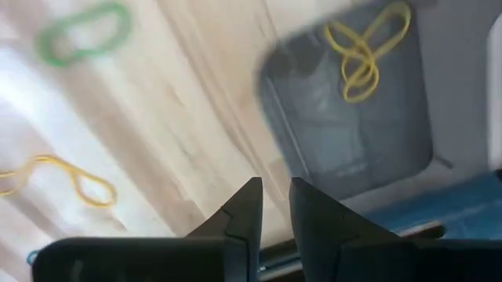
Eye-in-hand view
Question: How far ahead along the tool axis is the bin located at <350, 134> from the TCP in cm?
Answer: The along-axis distance from the fingertips to the bin located at <350, 134> works out to 13.4 cm.

Question: The bin located at <350, 134> is on the left or the right of the end effector?
Answer: For alignment with the bin located at <350, 134>, the direction of travel is right.

